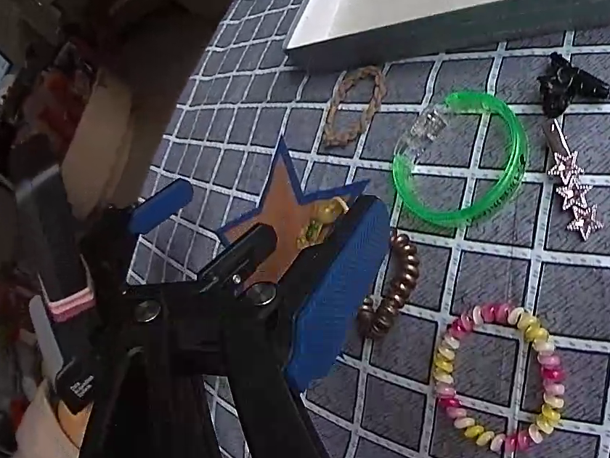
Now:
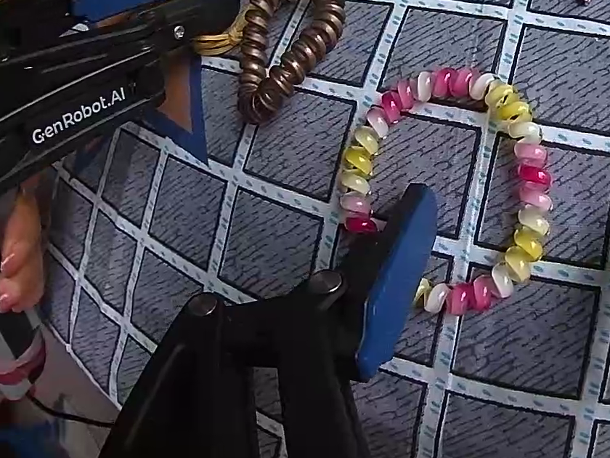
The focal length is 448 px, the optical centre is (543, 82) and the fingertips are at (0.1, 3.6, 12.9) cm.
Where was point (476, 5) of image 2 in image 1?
[508, 247]
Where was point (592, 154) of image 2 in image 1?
[593, 354]
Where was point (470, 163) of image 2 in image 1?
[513, 362]
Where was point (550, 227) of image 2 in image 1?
[565, 401]
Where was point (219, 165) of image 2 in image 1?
[352, 359]
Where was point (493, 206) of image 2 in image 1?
[530, 387]
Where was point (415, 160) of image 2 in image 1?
[479, 359]
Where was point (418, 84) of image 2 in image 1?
[474, 316]
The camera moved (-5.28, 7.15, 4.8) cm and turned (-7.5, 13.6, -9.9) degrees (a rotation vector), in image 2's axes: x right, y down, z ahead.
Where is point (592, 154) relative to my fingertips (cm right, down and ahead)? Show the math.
In image 1: (593, 354)
Lens distortion: large, but it has little effect on this depth
Without the rotation = (593, 354) rotated by (7.5, -13.6, 9.9) degrees = (446, 278)
Parallax in x = 446 - 592 = -146 px
Pixels from centre = 446 - 543 = -97 px
Depth = (focal length * move right - pixels from centre * move ahead) / parallax = (448 * (-5.28) - (-97) * 4.8) / (-146) = (-2365.44 - (-465.6)) / (-146) = -1899.84 / (-146) = 13.0 cm
Right of the camera = (x - centre x) * depth / focal length = (592 - 543) * 13.0 / 448 = 1.4 cm
Down from the camera = (y - centre y) * depth / focal length = (154 - 82) * 13.0 / 448 = 2.1 cm
From the fingertips = (right, down, depth) - fingertips = (1.4, 2.1, 13.0) - (0.1, 3.6, 12.9) = (1.3, -1.5, 0.1) cm
If I closed now, would that point be between the fingertips? maybe
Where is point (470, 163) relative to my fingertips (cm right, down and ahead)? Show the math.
In image 1: (513, 362)
Lens distortion: too large to triangulate
Estimated depth ~ 12.9 cm
Right of the camera = (x - centre x) * depth / focal length = (470 - 543) * 12.9 / 448 = -2.1 cm
Down from the camera = (y - centre y) * depth / focal length = (163 - 82) * 12.9 / 448 = 2.3 cm
From the fingertips = (right, down, depth) - fingertips = (-2.1, 2.3, 12.9) - (0.1, 3.6, 12.9) = (-2.2, -1.3, 0.0) cm
If I closed now, would that point be between the fingertips? maybe
